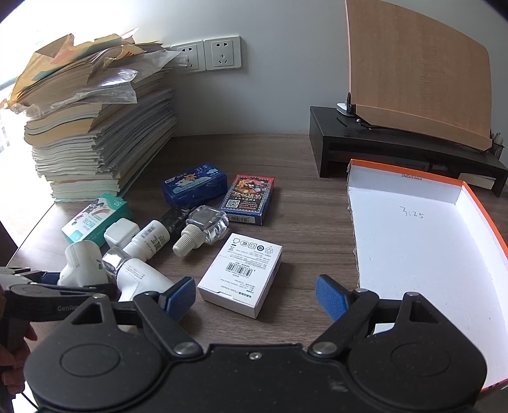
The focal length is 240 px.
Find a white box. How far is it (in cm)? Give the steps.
Location: (237, 281)
Edge pixels: (213, 260), (271, 284)
Apparent size = √((271 - 213)² + (284 - 260)²) = 63 px
True size ≈ 6.1 cm
Distance from the camera = focal length · true size / apparent size = 240 · 6.1 / 63 = 23.2 cm
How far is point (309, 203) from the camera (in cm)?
33.9
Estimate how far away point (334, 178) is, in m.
0.390
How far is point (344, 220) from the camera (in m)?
0.309
